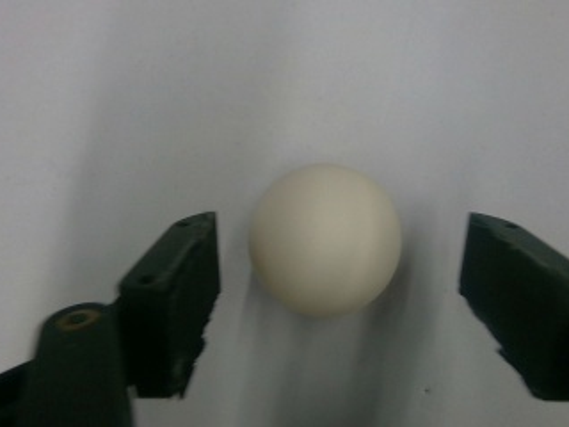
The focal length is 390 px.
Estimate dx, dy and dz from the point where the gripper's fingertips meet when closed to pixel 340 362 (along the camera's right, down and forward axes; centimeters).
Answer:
(0.2, 4.2, 1.5)

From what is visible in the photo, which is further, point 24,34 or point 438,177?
point 24,34

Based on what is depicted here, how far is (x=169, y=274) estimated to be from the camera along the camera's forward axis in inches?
2.76

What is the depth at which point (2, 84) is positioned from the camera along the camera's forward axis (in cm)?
16.0

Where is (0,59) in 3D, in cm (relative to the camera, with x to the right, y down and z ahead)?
(-11.4, -6.2, 16.1)

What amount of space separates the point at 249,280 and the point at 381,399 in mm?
59

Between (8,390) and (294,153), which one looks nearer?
(8,390)

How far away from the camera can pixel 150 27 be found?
0.497 ft

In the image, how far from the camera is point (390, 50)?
0.440 ft

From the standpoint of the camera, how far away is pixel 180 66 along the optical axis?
14.8 cm

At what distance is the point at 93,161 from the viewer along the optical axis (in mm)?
150

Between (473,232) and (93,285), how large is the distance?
0.13 m

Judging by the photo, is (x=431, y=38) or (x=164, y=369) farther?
(x=431, y=38)

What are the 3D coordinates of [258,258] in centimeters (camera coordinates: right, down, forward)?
(-0.7, 1.2, 10.1)

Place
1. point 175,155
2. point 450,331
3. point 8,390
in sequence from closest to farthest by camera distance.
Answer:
point 8,390
point 450,331
point 175,155

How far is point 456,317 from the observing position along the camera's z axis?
122 millimetres

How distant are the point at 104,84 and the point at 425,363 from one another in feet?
0.51

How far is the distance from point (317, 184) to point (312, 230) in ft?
0.04

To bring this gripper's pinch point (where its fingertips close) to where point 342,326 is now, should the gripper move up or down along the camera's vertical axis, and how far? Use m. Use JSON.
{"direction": "down", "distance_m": 0.030}

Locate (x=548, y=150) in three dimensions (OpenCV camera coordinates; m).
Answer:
(0.087, -0.021, 0.122)

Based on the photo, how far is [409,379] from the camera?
0.12 m

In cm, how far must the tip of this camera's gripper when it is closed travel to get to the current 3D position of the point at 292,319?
3.7

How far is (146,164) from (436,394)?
0.13 m

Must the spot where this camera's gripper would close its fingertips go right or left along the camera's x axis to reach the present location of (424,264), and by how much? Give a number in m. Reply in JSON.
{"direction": "right", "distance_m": 0.030}

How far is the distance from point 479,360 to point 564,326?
0.07 meters

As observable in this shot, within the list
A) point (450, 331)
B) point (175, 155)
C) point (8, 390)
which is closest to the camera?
point (8, 390)

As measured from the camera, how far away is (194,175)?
143 mm
